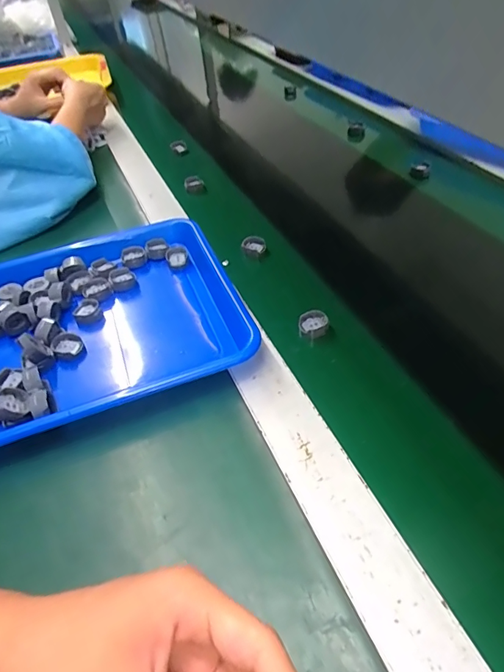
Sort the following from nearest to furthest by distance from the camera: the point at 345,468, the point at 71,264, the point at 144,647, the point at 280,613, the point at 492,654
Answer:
1. the point at 144,647
2. the point at 280,613
3. the point at 345,468
4. the point at 71,264
5. the point at 492,654

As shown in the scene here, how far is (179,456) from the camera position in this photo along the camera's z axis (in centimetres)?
34.3

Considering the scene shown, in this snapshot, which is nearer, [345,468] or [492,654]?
[345,468]

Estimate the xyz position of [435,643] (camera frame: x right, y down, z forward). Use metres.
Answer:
(0.102, 0.171, 0.246)

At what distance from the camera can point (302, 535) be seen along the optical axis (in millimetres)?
292

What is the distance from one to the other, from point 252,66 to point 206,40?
0.230m

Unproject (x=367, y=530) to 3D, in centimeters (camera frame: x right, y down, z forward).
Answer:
(7.5, 12.8, 29.0)

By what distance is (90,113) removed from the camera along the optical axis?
29.01 inches

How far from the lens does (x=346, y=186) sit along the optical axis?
135.0cm

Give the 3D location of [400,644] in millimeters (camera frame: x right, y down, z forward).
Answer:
(83, 173, 248)

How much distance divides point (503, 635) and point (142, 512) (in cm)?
66.1

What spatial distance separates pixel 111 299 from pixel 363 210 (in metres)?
1.107

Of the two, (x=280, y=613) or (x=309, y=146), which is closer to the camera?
(x=280, y=613)

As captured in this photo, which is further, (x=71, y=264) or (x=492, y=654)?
(x=492, y=654)

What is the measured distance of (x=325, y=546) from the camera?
0.286 m

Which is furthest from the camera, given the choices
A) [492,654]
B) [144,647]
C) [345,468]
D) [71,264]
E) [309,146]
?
[309,146]

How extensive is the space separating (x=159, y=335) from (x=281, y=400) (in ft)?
0.460

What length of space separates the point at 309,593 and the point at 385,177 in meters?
1.213

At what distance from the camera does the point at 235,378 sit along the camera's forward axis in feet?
1.268

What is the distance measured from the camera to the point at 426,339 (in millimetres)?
1415

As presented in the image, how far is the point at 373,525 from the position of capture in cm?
29.3

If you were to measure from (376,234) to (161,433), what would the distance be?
1.245 meters

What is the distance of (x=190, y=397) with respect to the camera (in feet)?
1.249
